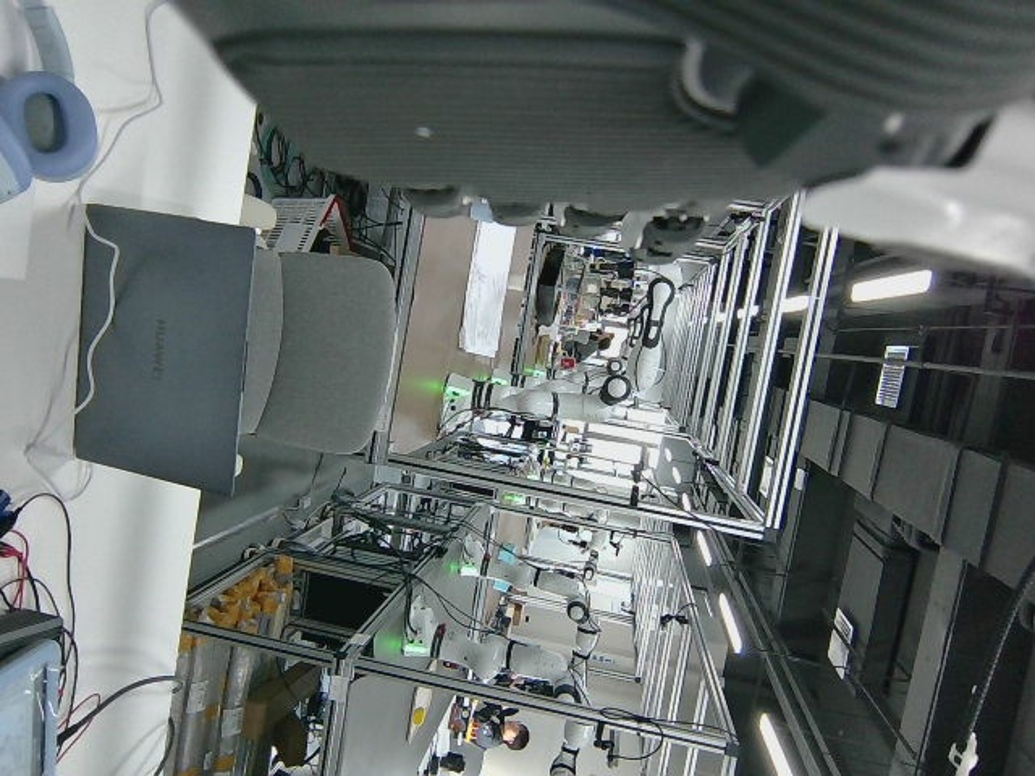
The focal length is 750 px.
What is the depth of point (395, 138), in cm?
10.4
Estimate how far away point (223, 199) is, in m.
1.040
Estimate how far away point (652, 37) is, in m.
0.082
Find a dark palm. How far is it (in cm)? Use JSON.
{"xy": [566, 83], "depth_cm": 8.8}
